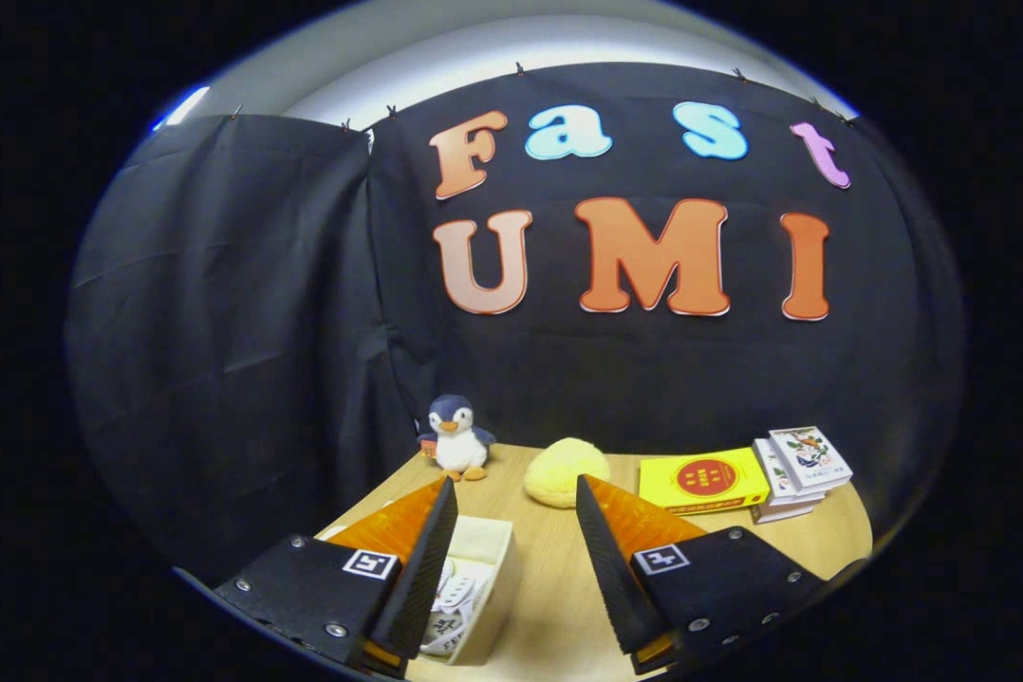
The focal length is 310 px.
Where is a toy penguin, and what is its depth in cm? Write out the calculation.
Pixel: (457, 438)
Edge pixels: (430, 429), (488, 447)
Size in the image = sqrt((488 - 430)**2 + (447 - 429)**2) = 61 px
Actual size ~ 13.6 cm
Distance = focal length * actual size / size in the image = 310 * 13.6 / 61 = 69.1 cm
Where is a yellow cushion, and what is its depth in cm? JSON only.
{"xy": [566, 470], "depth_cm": 53.4}
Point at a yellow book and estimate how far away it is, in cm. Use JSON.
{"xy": [702, 480], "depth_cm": 48.1}
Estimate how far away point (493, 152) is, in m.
0.705
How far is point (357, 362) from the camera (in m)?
0.958
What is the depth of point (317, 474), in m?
0.817
